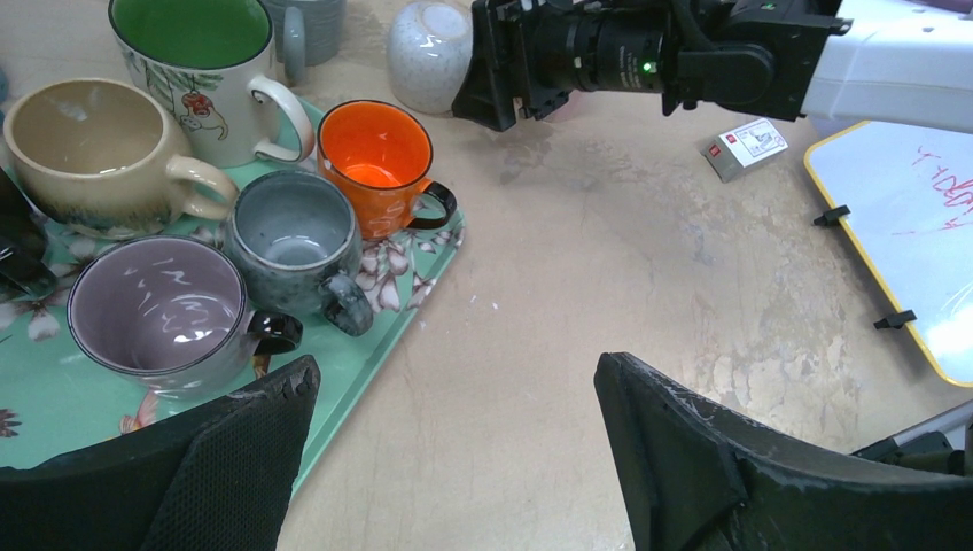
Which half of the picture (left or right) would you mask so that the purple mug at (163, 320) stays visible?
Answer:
right
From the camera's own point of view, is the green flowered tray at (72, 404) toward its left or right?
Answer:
left
